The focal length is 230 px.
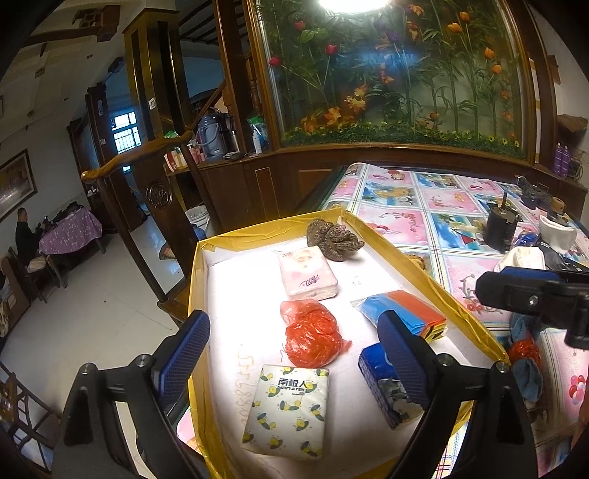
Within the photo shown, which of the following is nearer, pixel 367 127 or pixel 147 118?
pixel 367 127

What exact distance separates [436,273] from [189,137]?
89.3 cm

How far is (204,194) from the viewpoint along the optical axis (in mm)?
835

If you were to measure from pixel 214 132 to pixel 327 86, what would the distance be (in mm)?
846

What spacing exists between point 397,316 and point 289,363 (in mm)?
123

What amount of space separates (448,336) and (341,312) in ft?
0.39

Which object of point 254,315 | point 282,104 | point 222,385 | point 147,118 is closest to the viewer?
point 222,385

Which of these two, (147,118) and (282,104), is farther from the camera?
(147,118)

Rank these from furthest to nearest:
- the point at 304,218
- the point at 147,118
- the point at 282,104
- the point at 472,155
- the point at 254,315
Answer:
the point at 147,118 → the point at 282,104 → the point at 472,155 → the point at 304,218 → the point at 254,315

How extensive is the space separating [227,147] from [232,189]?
345 mm

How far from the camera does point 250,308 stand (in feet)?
0.82

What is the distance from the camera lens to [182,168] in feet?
5.45

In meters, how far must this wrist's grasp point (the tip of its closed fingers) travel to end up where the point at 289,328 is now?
0.06

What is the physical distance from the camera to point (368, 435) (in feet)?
0.39

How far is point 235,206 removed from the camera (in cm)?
162.9

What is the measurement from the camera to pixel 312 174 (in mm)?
1445

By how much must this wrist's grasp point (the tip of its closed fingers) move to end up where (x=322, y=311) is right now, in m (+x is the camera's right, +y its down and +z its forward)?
(0.025, 0.022, 0.066)

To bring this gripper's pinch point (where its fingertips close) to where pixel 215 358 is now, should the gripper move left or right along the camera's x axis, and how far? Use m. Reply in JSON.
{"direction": "left", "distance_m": 0.077}

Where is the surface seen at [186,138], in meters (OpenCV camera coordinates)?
(-0.413, -0.423, 0.726)

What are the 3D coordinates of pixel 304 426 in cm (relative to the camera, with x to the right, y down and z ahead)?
(0.7, 11.7, 11.5)

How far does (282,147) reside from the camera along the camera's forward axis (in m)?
1.45

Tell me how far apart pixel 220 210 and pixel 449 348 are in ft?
5.71

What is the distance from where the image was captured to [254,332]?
220mm

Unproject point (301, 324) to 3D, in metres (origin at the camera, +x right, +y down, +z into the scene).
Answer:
(0.006, 0.063, 0.182)

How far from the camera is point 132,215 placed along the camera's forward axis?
2908 mm

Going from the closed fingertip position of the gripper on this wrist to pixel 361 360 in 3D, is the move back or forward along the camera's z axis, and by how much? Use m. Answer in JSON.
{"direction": "forward", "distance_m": 0.037}

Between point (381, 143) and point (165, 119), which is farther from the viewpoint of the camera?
point (165, 119)
